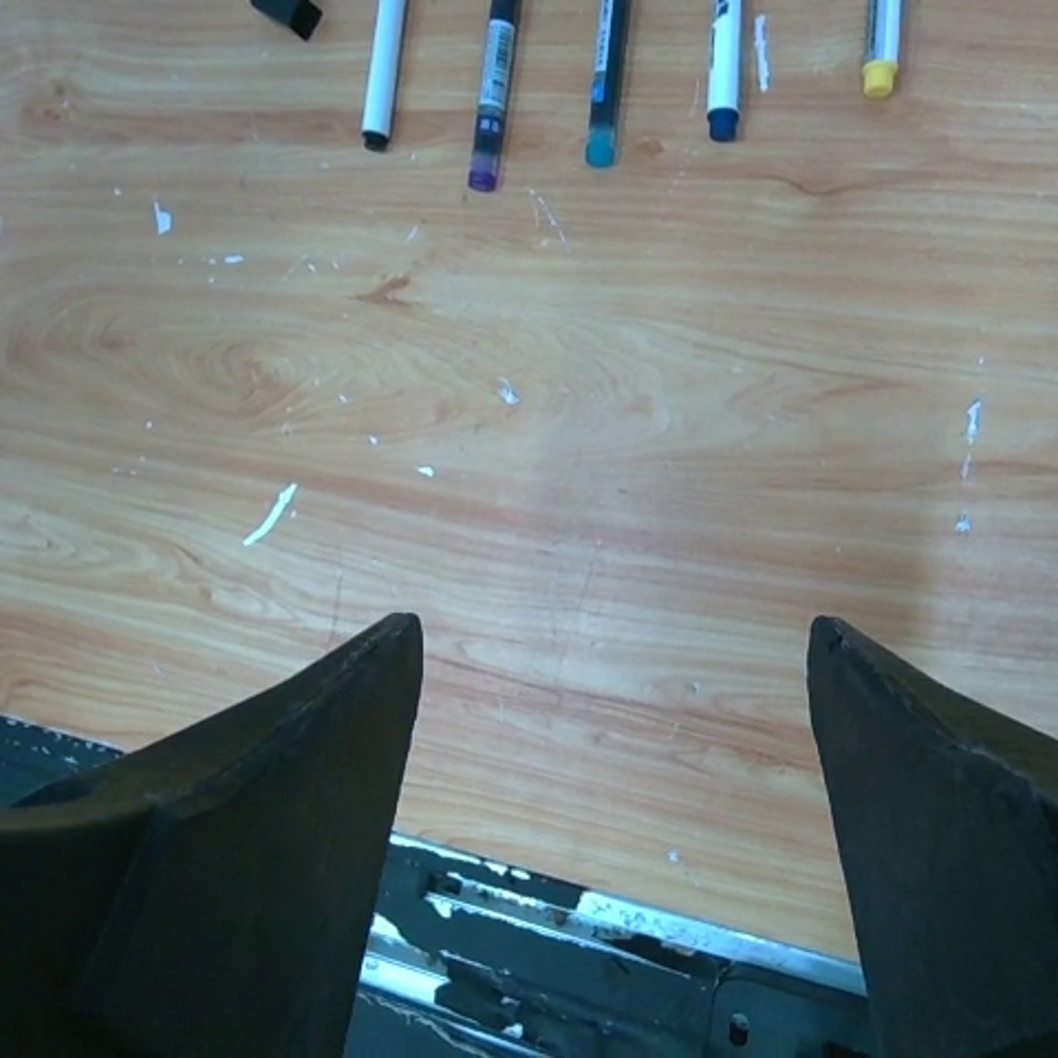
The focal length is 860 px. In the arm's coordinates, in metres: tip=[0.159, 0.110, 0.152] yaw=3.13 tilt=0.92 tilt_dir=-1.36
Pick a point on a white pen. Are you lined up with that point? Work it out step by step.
White pen: at (384, 71)
Where the gripper would land, going straight down: (718, 590)
Gap right in the picture ≈ -0.125 m
Gap up in the picture ≈ 0.193 m
Picture right, in the arm's axes = (cos(yaw), sin(yaw)) = (cos(3.13), sin(3.13)) = (-1.000, 0.012)
Picture up, in the arm's axes = (-sin(yaw), cos(yaw)) = (-0.012, -1.000)
Move = gap right × picture right + gap up × picture up = -0.125 × (-1.000, 0.012) + 0.193 × (-0.012, -1.000) = (0.123, -0.195) m
Target = tip + move = (0.159, 0.110) + (0.123, -0.195) = (0.282, -0.085) m
Length of the move = √(0.123² + (-0.195)²) = 0.231 m
Lined up (within 0.02 m)? 0.231 ≥ 0.02, so no
